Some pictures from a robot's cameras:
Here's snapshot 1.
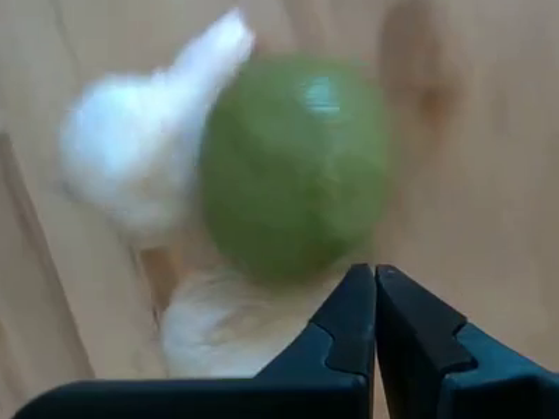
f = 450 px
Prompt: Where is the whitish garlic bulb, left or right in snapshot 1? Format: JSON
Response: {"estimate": "left"}

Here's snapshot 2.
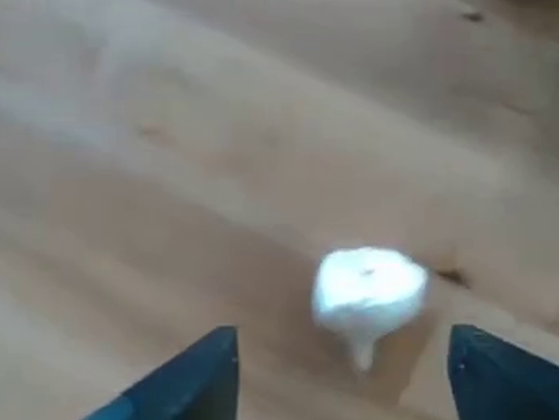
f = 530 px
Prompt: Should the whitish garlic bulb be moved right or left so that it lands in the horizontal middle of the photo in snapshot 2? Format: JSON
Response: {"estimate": "left"}

